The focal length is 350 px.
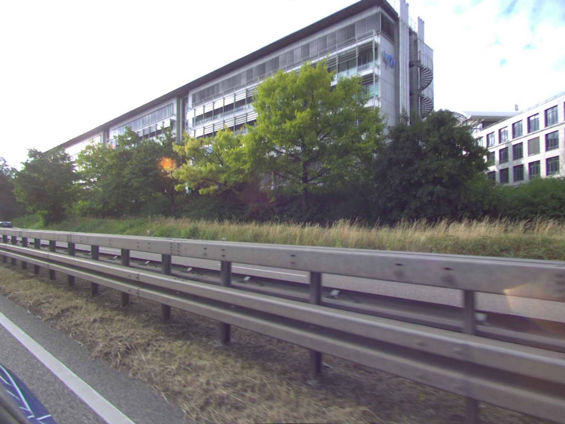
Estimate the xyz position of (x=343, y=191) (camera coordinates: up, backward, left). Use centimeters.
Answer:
(182, -3240, -568)

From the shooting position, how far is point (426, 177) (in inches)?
859

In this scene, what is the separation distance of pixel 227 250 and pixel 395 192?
1126cm

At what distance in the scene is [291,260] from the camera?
1458 centimetres

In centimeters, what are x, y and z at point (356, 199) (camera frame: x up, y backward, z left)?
(92, -2705, -578)

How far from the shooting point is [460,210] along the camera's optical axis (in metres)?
21.8

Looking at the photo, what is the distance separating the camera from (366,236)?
17408mm

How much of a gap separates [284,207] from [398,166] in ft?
33.2

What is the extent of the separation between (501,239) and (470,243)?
1.13 m

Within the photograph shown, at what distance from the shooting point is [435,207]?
21.5m

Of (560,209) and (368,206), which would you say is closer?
(560,209)

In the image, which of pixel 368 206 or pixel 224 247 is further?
pixel 368 206

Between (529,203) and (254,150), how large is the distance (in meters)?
18.6

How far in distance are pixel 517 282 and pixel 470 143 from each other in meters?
15.0

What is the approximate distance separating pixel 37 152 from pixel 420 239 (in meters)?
56.4

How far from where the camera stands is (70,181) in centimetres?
5267

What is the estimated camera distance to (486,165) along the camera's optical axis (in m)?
22.1

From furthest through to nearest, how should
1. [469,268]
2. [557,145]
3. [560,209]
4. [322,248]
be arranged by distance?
[557,145]
[560,209]
[322,248]
[469,268]

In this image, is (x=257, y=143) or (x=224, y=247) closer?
(x=224, y=247)

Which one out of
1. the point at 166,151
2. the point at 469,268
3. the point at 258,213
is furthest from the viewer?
the point at 166,151

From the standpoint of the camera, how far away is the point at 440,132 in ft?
70.8

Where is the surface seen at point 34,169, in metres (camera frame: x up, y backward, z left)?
(5.94, -51.82, 35.58)

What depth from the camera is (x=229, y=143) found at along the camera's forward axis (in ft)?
109
